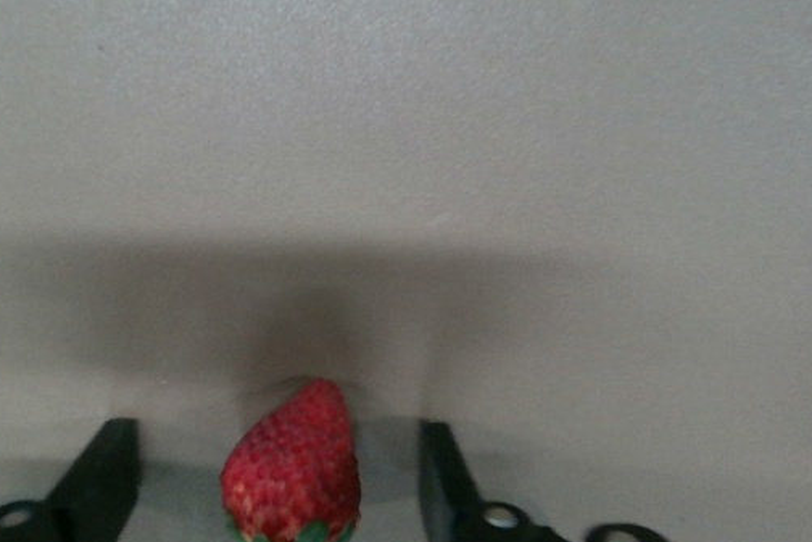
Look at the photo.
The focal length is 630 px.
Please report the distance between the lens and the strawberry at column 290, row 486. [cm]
12.5

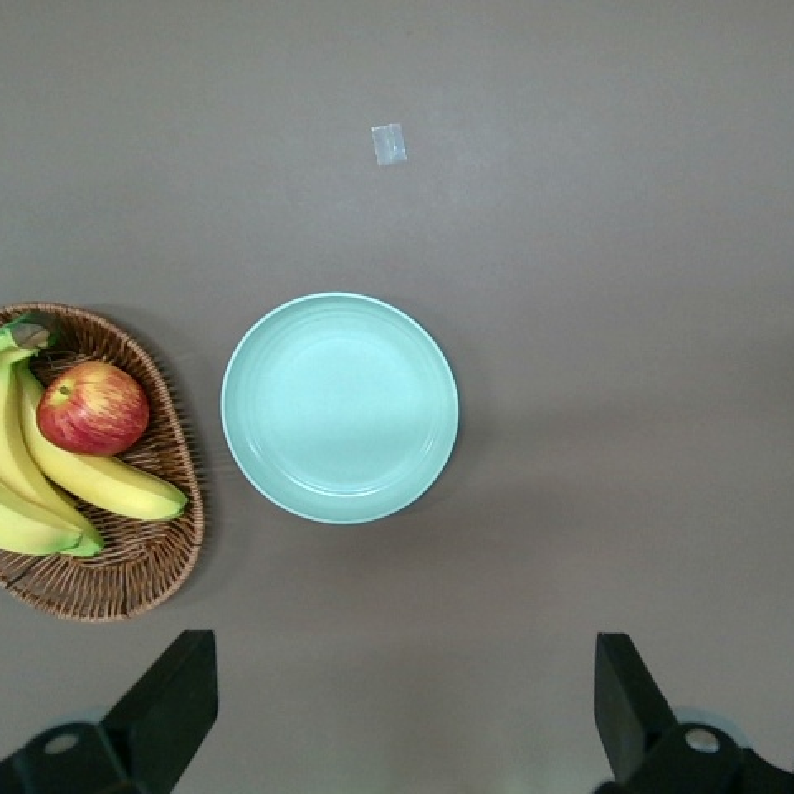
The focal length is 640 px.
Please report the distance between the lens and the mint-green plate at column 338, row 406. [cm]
55.6

